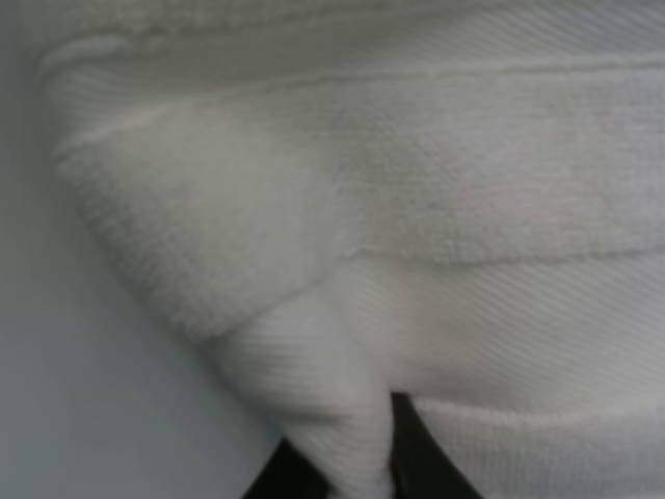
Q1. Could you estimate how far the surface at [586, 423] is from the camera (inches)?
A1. I'd estimate 4.3in.

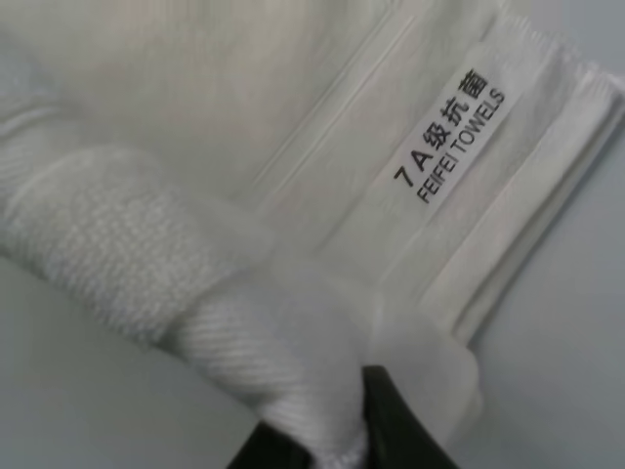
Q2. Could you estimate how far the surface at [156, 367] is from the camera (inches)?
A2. I'd estimate 10.0in.

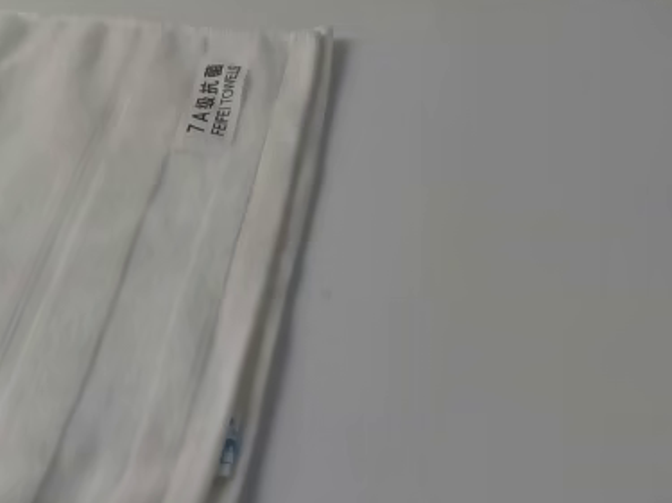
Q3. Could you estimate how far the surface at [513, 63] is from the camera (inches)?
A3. I'd estimate 23.0in.

